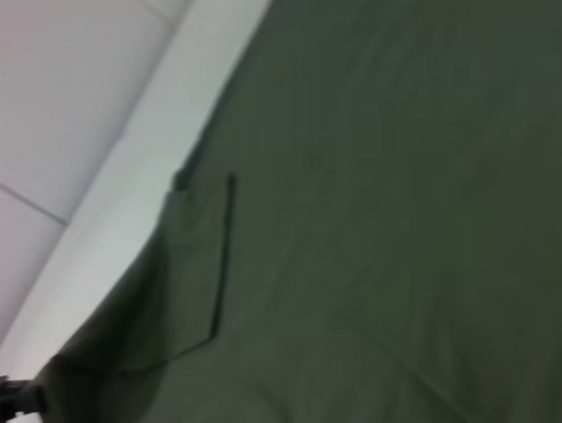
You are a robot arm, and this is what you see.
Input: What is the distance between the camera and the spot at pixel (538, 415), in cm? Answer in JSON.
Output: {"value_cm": 27}
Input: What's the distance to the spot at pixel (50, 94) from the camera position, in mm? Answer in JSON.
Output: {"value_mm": 978}
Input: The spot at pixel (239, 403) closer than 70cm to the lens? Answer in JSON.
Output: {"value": true}
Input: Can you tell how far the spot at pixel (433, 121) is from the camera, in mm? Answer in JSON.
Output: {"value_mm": 420}
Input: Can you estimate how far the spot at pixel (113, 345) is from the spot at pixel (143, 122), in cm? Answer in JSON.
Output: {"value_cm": 45}
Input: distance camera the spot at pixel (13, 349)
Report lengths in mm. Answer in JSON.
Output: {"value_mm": 848}
